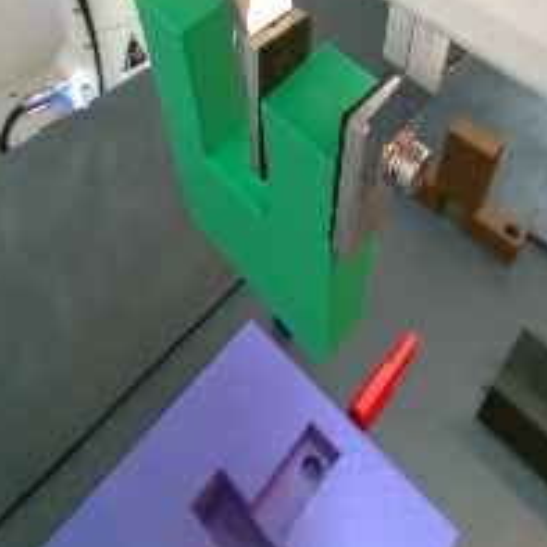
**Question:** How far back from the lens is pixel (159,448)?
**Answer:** 0.368 m

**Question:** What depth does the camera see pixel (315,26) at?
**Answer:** 0.586 m

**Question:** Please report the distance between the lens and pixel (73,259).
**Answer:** 0.425 m

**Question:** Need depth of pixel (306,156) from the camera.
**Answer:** 0.130 m

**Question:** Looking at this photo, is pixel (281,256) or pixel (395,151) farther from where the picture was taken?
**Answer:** pixel (281,256)

